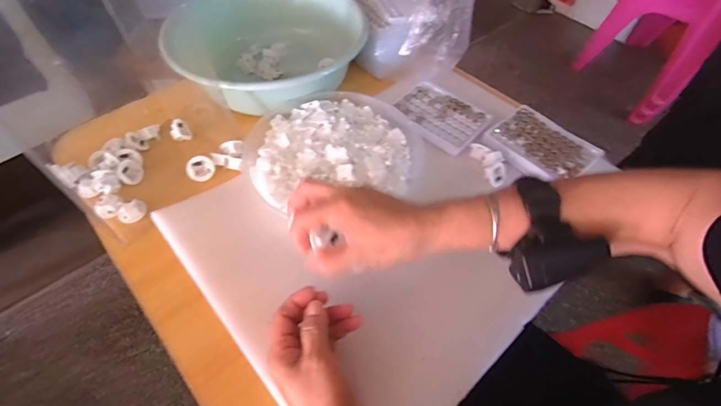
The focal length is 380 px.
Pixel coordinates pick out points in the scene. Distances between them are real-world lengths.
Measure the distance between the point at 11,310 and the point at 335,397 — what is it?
1317 mm

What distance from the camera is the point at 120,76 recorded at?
1.128m

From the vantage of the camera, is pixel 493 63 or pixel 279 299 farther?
pixel 493 63

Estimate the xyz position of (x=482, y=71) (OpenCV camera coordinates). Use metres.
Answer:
(0.663, -0.717, 2.070)

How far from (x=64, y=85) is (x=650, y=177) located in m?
1.356

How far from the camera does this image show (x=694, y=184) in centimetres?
30.1

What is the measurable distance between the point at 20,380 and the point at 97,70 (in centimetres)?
88.4

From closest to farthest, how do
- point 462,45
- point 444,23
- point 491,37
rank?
1. point 444,23
2. point 462,45
3. point 491,37

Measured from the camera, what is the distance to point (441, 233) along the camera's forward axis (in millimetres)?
309

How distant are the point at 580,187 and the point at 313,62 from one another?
1.723ft

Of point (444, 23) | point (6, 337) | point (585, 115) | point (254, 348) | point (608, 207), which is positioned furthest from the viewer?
point (585, 115)

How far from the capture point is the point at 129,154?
20.32 inches

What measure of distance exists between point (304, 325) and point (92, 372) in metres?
1.036

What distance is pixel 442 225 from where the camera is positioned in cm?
31.1

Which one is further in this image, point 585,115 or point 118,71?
point 585,115

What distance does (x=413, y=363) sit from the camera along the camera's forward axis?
0.376 metres

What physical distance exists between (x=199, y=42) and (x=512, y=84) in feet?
5.798

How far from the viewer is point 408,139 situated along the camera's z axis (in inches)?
20.31

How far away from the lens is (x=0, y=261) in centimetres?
118.8

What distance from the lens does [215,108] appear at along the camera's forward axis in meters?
0.563

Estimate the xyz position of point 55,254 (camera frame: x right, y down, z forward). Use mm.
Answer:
(-972, 163, 1209)

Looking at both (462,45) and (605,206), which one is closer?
(605,206)

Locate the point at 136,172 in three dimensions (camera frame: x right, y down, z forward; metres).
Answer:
(-0.304, -0.041, 0.514)
